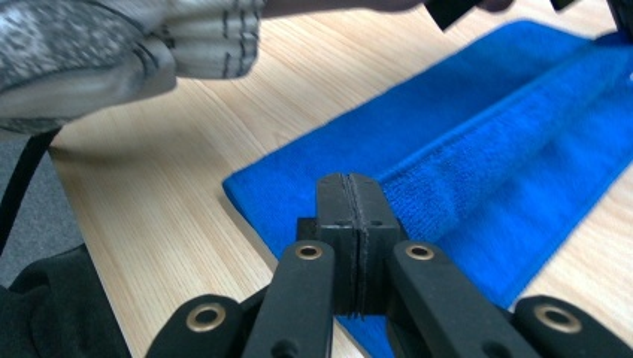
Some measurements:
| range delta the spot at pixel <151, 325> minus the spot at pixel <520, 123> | -34 millimeters |
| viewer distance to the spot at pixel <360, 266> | 79 millimeters |
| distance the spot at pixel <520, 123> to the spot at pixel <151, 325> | 220 millimeters |
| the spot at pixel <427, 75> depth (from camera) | 259 millimeters |
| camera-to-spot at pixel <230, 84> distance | 266 millimeters |
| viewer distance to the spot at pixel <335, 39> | 309 millimeters |
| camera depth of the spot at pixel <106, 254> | 173 millimeters |
